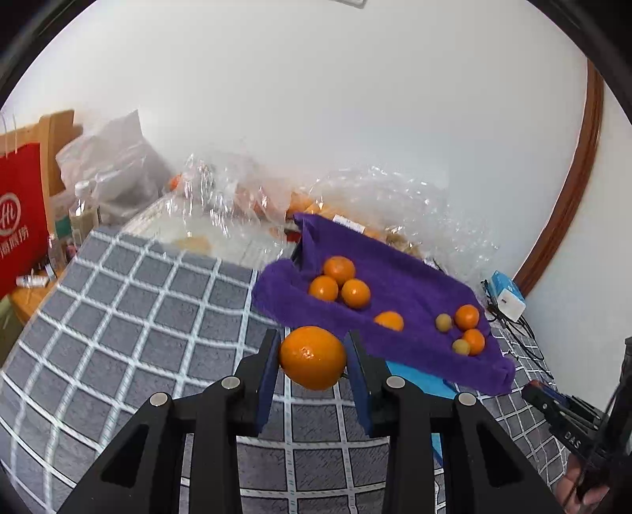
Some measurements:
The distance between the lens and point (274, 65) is 35 centimeters.
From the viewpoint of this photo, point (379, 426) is 6 centimeters away.
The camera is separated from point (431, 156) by 44 centimeters.
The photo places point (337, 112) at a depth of 40 centimeters.
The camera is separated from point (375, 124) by 41 centimeters.
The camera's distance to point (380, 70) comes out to 35 centimeters.
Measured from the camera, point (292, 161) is 46 centimeters away.
